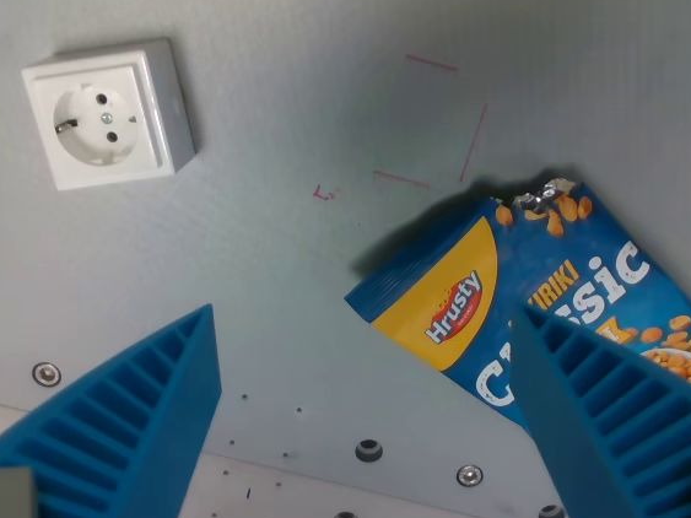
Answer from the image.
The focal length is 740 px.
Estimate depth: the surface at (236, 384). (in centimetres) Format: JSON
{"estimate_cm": 38.7}
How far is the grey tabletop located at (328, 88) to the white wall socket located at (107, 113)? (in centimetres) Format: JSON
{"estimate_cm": 9.3}
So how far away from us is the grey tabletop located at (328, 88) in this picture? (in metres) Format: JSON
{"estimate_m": 0.325}
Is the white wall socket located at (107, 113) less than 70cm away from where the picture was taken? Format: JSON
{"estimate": true}
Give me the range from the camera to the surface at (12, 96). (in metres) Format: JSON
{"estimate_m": 0.327}
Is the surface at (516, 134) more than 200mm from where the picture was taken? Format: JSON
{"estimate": true}
